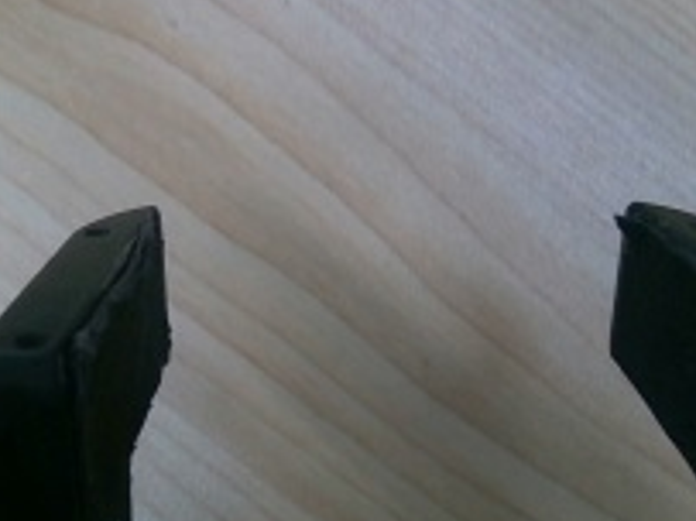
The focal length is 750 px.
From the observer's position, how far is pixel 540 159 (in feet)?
0.425

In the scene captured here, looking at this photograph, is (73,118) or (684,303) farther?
(73,118)

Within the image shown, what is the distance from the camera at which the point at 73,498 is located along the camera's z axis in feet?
0.220

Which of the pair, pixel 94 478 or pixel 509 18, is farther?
pixel 509 18

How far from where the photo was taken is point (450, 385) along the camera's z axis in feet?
0.417

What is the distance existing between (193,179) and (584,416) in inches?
3.04

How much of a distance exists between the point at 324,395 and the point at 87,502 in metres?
0.062

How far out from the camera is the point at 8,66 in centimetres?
13.0

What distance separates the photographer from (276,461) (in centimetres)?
12.6

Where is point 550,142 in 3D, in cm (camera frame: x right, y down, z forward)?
(3.5, -2.1, 13.0)

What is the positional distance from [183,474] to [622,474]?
2.85 inches

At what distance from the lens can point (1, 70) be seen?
130 mm

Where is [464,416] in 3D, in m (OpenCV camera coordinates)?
(0.019, 0.026, 0.127)

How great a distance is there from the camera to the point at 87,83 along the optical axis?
0.425ft

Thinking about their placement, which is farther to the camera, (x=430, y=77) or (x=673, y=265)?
(x=430, y=77)

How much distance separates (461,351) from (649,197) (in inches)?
1.67

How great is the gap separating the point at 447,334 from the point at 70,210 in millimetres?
68

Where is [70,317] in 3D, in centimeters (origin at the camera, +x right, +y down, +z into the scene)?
(-2.6, 0.5, 7.0)

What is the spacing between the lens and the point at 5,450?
6.6 centimetres

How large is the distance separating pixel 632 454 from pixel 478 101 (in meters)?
0.065

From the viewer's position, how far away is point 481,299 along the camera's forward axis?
0.420 ft
